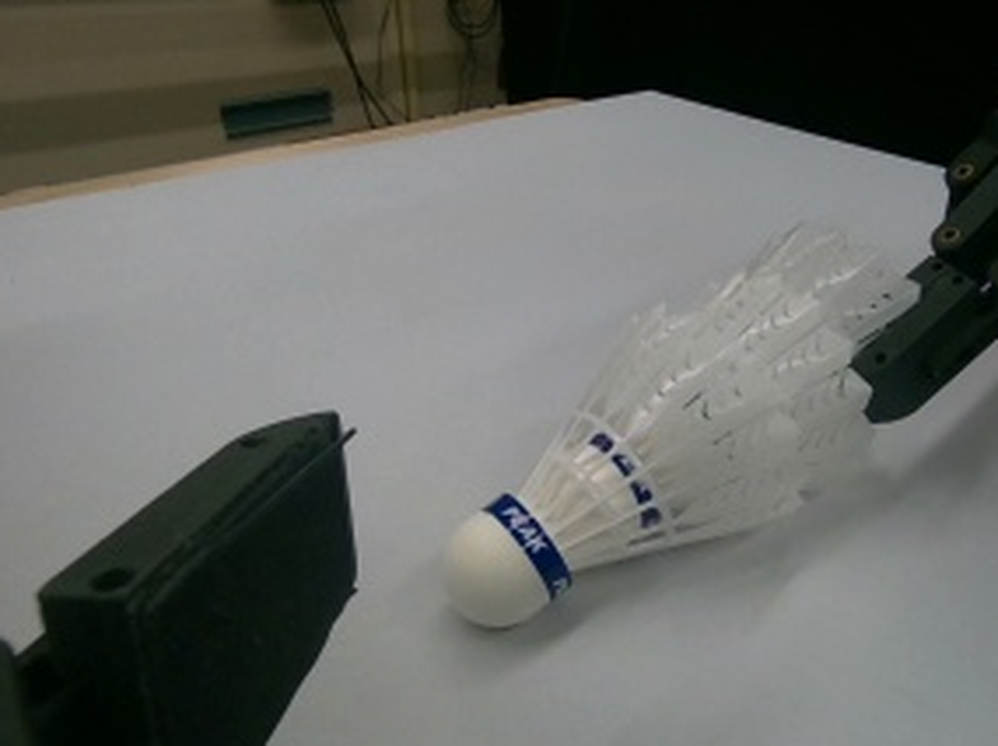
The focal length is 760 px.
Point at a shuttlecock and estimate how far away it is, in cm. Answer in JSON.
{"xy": [698, 439], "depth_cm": 16.9}
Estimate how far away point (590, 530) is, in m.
0.165
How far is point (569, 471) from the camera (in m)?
0.169
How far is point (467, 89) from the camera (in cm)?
170.2
